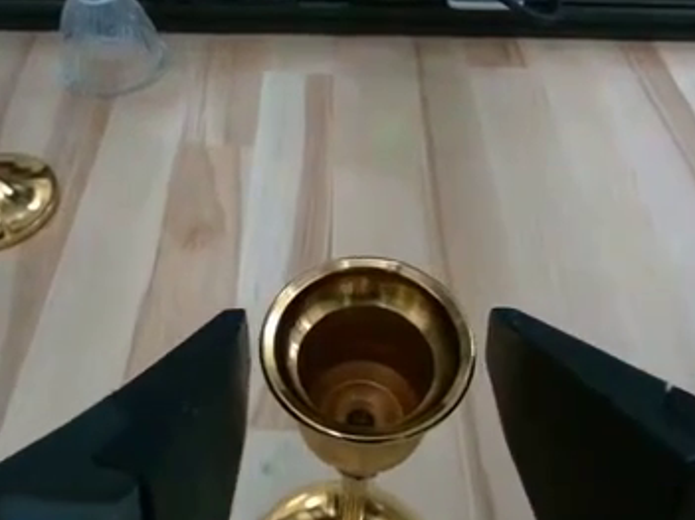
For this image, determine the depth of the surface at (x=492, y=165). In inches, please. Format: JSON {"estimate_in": 14.2}
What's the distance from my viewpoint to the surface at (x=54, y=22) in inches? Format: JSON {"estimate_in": 16.9}
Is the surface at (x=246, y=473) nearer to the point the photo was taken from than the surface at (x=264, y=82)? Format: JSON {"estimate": true}
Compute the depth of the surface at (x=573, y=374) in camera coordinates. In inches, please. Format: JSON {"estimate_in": 3.3}
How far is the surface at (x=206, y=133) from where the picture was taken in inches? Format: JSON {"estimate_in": 14.6}
